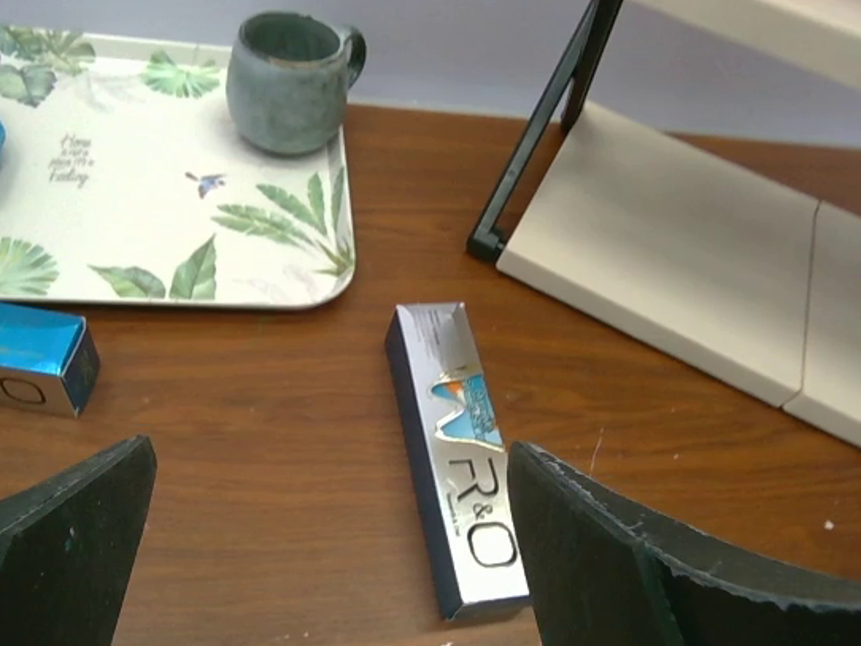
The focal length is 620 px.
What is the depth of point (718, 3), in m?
0.296
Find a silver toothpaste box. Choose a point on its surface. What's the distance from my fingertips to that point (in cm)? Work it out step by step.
Where the fingertips would meet: at (328, 458), depth: about 14.8 cm
Silver toothpaste box: at (453, 438), depth: about 35.1 cm
Forward = object depth - fingertip depth = 35.1 - 14.8 = 20.3 cm
Right of the fingertips: about 6.0 cm
Down from the fingertips: about 2.3 cm
Total distance = sqrt(forward^2 + right^2 + down^2) = sqrt(20.3^2 + 6.0^2 + 2.3^2) = 21.3 cm
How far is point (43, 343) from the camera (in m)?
0.336
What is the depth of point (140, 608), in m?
0.313
